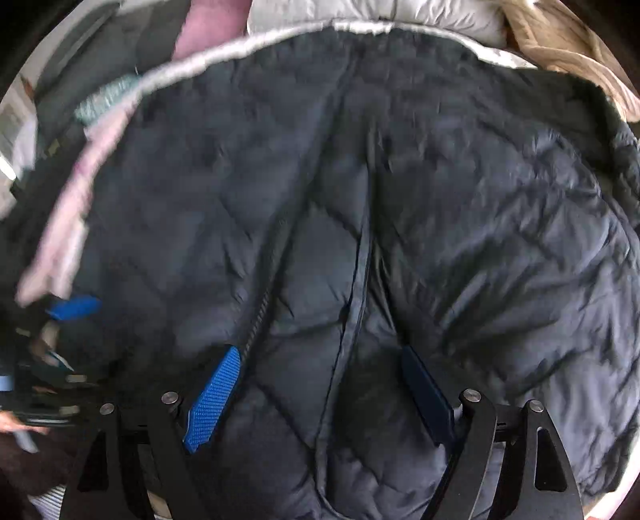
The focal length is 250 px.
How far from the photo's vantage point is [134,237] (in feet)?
0.476

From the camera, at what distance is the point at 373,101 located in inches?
6.86

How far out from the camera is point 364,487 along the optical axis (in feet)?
0.257

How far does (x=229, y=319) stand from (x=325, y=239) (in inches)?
2.77

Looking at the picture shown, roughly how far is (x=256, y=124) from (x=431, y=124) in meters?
0.148

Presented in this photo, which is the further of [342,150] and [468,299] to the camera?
[342,150]

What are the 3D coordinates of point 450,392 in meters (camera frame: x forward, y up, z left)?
(0.069, -0.039, -0.044)

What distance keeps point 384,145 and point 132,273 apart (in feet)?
0.659

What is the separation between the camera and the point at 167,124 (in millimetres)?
232

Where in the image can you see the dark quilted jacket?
[400,224]

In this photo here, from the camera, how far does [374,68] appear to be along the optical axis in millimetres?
208

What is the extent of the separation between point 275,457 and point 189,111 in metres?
0.361

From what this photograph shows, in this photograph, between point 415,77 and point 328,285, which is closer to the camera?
point 328,285

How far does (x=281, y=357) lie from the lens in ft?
0.395

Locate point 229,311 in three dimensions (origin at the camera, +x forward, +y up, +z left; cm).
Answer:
(13.0, -1.9, 5.1)

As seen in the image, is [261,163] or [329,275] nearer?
[329,275]

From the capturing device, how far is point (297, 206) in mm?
149

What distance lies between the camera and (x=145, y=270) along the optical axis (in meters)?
0.137
